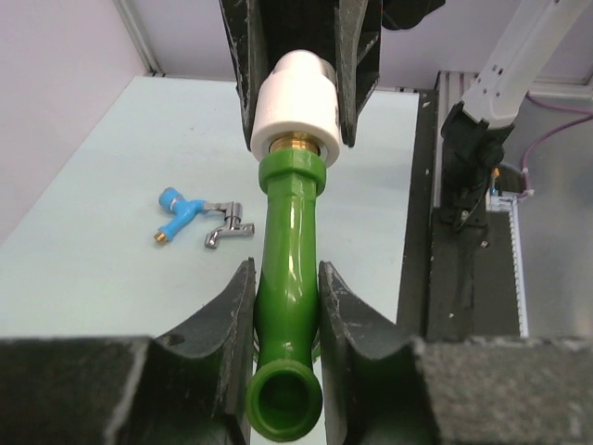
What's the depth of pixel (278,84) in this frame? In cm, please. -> about 14.7 cm
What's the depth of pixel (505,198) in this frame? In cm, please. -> about 59.3 cm
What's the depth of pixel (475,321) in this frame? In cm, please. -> about 48.6 cm
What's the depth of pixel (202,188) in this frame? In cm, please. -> about 67.9 cm
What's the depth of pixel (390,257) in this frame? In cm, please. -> about 56.0 cm
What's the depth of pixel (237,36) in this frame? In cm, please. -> about 16.3 cm
